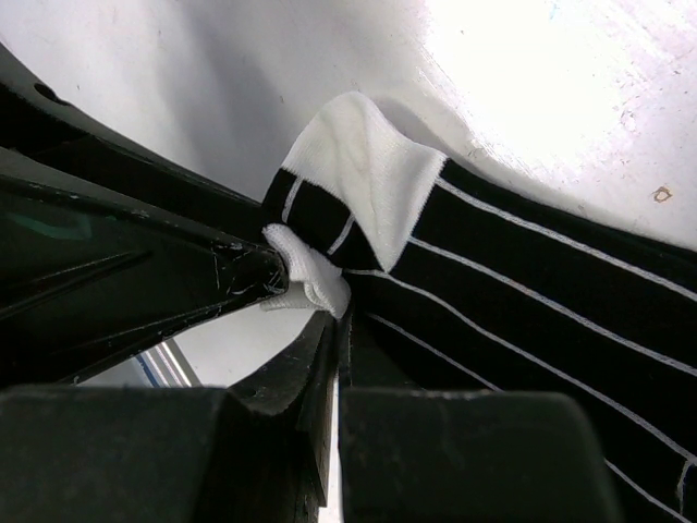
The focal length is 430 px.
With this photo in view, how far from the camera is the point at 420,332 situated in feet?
0.393

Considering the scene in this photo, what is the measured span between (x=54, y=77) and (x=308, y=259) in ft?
0.837

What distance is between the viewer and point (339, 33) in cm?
11.7

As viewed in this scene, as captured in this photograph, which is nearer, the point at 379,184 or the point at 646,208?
the point at 646,208

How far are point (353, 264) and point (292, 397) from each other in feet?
0.207

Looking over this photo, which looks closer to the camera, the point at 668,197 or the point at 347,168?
the point at 668,197

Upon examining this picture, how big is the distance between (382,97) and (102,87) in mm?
189

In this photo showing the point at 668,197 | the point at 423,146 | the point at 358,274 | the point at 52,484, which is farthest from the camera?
the point at 358,274

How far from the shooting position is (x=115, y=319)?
0.372 feet

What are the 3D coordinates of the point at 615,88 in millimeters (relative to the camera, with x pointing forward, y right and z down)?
(80, 49, -32)

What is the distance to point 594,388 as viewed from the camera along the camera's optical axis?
9.4 cm

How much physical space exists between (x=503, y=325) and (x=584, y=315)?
1.9 centimetres

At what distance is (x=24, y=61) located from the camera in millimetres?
293

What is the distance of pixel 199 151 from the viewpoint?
18.6 centimetres

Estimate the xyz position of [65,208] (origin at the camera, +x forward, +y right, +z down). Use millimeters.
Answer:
(99, -68, -12)

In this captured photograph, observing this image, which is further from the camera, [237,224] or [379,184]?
[237,224]

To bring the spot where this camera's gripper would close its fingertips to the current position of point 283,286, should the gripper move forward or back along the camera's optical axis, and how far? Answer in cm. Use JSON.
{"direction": "back", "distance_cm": 2.6}

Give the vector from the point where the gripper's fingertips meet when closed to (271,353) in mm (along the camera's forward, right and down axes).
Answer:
(60, -36, 27)

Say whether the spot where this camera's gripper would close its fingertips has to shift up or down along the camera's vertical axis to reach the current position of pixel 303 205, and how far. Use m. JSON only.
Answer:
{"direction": "up", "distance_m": 0.034}

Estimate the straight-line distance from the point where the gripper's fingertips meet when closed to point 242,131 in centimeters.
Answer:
7.8

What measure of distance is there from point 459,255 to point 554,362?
0.108 feet

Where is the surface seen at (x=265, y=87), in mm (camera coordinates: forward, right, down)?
(144, -31, -58)

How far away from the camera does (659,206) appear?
8.2cm

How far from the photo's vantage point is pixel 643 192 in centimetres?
8.3

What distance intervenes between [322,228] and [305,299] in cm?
2.2

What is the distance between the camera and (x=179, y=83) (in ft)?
0.582

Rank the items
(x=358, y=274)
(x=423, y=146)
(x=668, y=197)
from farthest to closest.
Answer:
(x=358, y=274)
(x=423, y=146)
(x=668, y=197)
